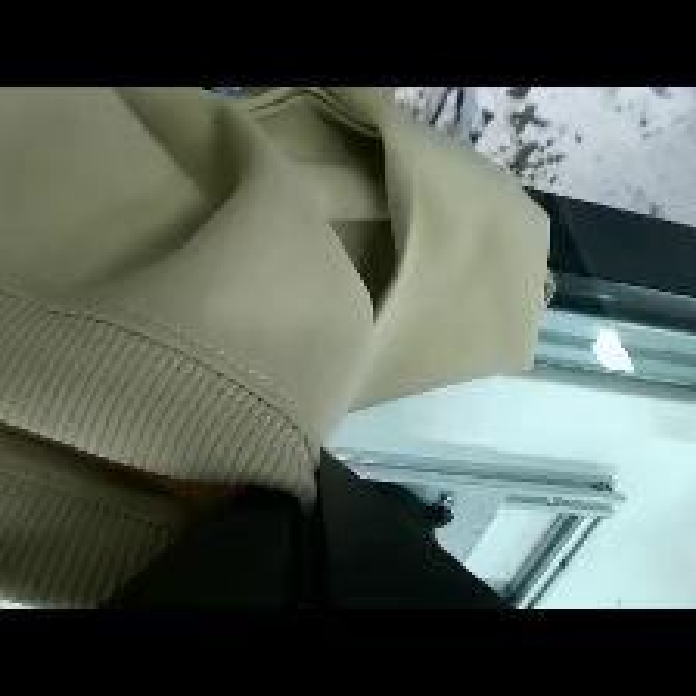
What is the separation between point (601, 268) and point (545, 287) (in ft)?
0.120

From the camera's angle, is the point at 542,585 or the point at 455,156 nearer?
the point at 455,156

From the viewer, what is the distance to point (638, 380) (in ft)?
1.457

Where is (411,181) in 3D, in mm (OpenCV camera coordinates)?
(44, -82, 286)

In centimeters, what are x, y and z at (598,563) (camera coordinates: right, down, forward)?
(22.9, 13.8, 55.2)

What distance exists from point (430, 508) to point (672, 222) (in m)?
0.224

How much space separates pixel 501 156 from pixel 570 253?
2.91 inches

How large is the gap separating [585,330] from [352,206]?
0.590 ft

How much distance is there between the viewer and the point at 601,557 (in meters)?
0.548

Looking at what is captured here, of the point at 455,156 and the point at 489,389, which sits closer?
the point at 455,156

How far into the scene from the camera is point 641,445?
18.75 inches

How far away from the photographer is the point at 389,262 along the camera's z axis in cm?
33.9

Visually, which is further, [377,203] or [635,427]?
[635,427]

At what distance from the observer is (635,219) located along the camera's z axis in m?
0.376

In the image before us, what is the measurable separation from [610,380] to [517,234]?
149 millimetres

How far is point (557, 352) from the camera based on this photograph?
1.392 feet

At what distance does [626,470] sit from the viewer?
49.0cm

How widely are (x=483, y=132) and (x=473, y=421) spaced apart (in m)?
0.179

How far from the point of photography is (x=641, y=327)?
0.421m

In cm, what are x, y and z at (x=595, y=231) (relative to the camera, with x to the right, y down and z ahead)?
(15.5, -8.2, 37.8)

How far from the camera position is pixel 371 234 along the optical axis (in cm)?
33.2
